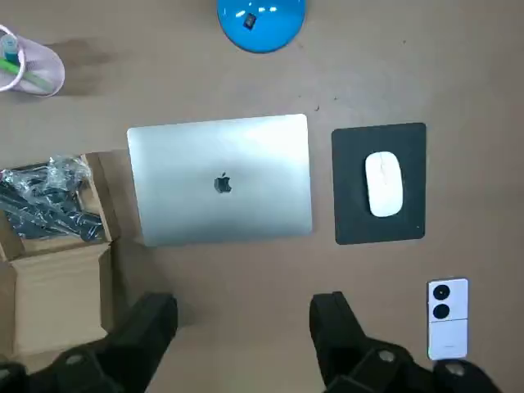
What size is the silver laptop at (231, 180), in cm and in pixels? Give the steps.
Real size ≈ 30.5 cm
Opposite edges: (135, 188), (309, 174)
Size in pixels = √((309 - 135)² + (188 - 174)²) = 175 px
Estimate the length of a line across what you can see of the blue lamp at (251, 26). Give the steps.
Real size ≈ 12.5 cm
Opposite edges: (222, 26), (300, 26)
Size in pixels = 300 - 222 = 78 px
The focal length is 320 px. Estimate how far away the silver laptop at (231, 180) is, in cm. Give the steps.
Distance from the camera = focal length · real size / size in pixels = 320 · 30.5 / 175 = 55.8 cm
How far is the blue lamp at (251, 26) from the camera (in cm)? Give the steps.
Distance from the camera = focal length · real size / size in pixels = 320 · 12.5 / 78 = 51.3 cm
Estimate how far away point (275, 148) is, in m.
0.54
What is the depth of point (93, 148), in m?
0.55
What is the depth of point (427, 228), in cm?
57.2
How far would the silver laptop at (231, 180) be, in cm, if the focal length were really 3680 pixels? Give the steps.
Distance from the camera = focal length · real size / size in pixels = 3680 · 30.5 / 175 = 641.4 cm
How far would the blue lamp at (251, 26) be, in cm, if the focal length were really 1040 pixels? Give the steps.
Distance from the camera = focal length · real size / size in pixels = 1040 · 12.5 / 78 = 166.7 cm
